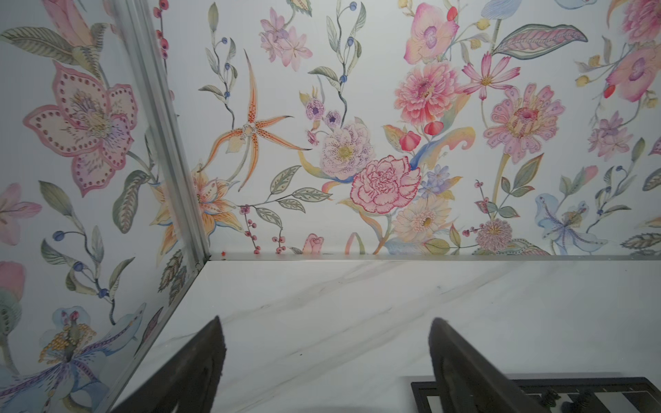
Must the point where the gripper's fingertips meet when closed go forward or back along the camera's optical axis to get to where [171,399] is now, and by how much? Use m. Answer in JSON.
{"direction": "back", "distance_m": 0.030}

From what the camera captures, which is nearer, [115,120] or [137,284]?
[115,120]

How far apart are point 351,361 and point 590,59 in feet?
2.173

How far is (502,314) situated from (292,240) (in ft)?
1.468

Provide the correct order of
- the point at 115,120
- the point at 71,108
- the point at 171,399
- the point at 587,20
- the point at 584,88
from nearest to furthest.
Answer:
the point at 171,399 < the point at 71,108 < the point at 115,120 < the point at 587,20 < the point at 584,88

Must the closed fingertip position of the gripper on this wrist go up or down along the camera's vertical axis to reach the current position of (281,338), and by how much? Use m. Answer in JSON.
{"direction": "down", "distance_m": 0.160}

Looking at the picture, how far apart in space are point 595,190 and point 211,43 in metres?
0.879

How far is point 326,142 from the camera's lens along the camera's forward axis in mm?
492

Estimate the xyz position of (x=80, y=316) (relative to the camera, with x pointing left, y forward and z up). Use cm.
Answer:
(33.8, 31.7, -14.8)

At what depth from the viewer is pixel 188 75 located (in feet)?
1.422

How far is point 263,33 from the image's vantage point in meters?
0.411

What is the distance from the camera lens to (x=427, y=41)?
0.421 meters

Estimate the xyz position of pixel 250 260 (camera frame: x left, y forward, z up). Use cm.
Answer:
(18.8, 56.9, -13.7)

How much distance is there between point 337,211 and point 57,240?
1.473 ft

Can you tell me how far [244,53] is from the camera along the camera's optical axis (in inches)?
16.63

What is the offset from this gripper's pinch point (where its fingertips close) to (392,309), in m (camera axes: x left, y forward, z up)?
(-0.122, 0.335, -0.136)

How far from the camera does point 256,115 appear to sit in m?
0.465

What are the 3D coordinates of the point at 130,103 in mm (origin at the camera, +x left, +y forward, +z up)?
(331, 391, 153)

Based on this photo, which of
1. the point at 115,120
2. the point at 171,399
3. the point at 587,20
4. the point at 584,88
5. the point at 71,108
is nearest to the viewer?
the point at 171,399

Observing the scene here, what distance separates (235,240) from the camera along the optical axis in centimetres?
57.9

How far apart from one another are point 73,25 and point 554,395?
720 millimetres

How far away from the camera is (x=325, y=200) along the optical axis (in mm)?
543

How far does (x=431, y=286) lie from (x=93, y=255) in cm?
57.6

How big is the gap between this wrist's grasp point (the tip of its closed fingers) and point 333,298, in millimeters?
377

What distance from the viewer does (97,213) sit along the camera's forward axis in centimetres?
33.8

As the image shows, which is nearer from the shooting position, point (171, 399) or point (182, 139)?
point (171, 399)

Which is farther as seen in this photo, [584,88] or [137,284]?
[584,88]
